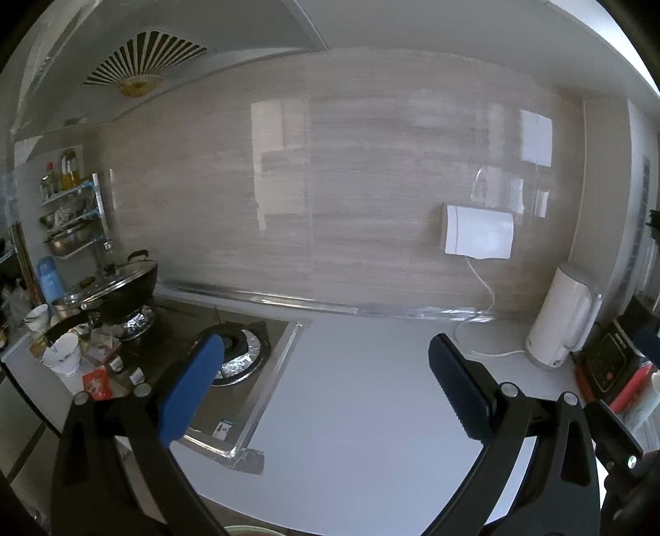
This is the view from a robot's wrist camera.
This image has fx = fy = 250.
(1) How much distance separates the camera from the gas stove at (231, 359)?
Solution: Approximately 20 inches
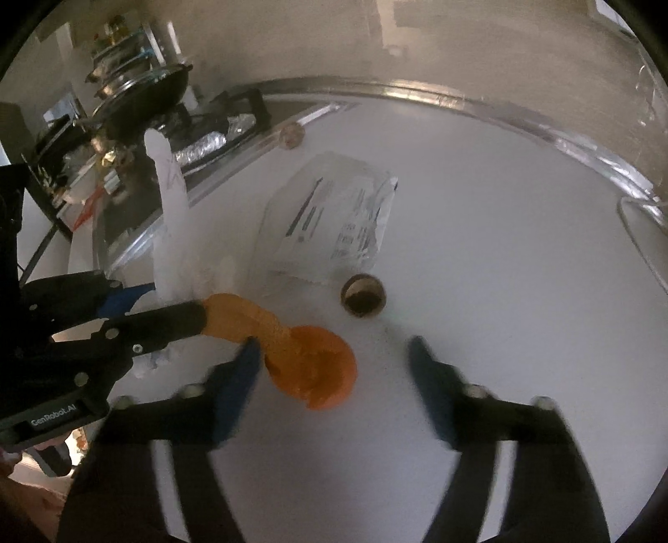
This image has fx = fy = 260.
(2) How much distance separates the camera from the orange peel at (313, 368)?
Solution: Approximately 4 inches
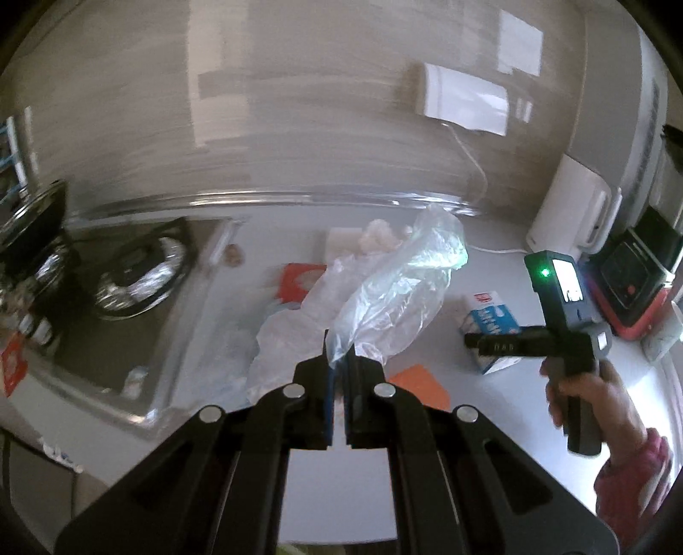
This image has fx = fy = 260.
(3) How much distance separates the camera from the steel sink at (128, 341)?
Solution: Approximately 10 inches
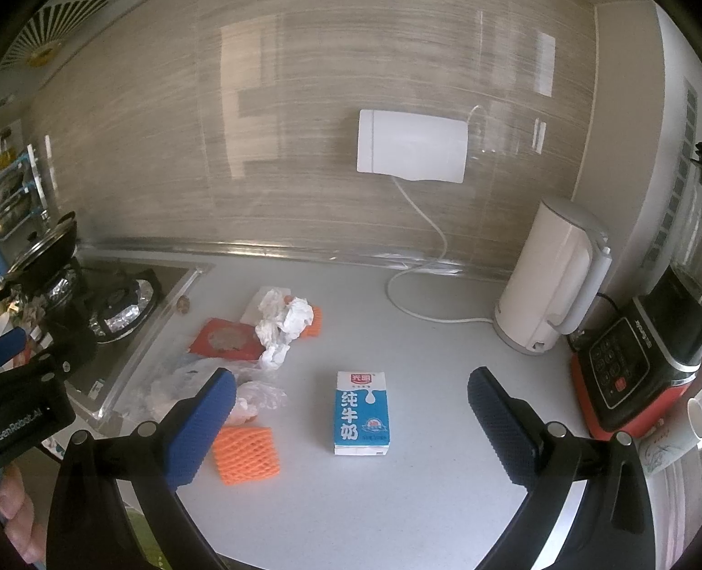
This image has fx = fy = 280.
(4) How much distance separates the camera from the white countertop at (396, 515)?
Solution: Approximately 9 inches
